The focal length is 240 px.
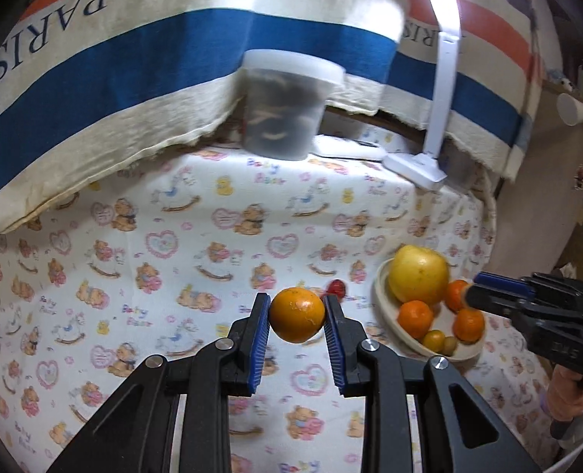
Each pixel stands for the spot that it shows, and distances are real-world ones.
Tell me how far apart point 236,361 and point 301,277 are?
214 millimetres

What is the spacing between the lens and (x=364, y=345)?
76mm

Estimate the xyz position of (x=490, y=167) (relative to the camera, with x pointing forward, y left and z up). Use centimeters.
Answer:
(26.0, -31.3, 11.1)

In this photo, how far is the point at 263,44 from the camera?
0.645ft

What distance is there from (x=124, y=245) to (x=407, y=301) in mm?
332

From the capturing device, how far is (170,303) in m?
0.219

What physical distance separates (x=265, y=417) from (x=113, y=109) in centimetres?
26.4

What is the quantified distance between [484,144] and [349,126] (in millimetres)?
221

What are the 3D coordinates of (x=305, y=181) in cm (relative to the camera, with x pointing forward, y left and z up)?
(22.9, -1.3, 5.5)

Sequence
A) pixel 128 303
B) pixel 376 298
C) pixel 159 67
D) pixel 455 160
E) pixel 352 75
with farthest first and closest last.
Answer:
pixel 455 160 > pixel 376 298 > pixel 352 75 > pixel 128 303 > pixel 159 67

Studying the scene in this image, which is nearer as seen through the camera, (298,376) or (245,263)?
(298,376)

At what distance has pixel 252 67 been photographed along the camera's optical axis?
174 millimetres

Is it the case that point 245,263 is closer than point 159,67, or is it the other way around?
point 159,67

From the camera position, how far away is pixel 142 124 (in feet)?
0.435

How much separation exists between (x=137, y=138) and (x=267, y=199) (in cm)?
13.2

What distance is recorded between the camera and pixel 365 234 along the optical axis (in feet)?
0.968

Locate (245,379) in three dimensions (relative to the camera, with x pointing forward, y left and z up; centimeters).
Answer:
(6.5, 1.5, -4.6)

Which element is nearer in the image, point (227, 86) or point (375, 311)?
point (227, 86)

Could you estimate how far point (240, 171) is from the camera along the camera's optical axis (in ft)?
0.669

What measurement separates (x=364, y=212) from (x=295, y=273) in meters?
0.112

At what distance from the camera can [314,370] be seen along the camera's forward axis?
0.195 metres

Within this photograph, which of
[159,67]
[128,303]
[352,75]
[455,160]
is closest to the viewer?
[159,67]

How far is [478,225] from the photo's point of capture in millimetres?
392
